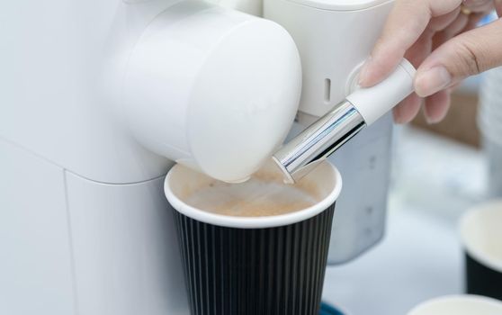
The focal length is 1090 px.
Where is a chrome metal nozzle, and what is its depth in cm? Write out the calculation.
Location: (318, 141)
Endpoints: (282, 170), (357, 111)
Span in the image = √((357 − 282)² + (170 − 111)²) = 95 px
Actual span ≈ 4.6 cm
Distance from the camera = focal length × actual span ÷ span in the image = 1090 × 4.6 ÷ 95 = 52.8 cm
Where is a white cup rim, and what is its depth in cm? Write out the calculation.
Location: (255, 220)
Endpoints: (176, 210), (335, 201)
Span in the image = √((335 − 176)² + (210 − 201)²) = 159 px
Actual span ≈ 7.4 cm
Distance from the camera = focal length × actual span ÷ span in the image = 1090 × 7.4 ÷ 159 = 50.7 cm
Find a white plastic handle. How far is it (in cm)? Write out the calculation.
Location: (384, 94)
Endpoints: (359, 112), (416, 70)
Span in the image = √((416 − 359)² + (112 − 70)²) = 71 px
Actual span ≈ 3.5 cm
Distance from the camera = focal length × actual span ÷ span in the image = 1090 × 3.5 ÷ 71 = 53.7 cm
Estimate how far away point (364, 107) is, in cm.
52.9
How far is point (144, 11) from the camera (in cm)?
51.7
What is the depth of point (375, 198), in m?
0.686
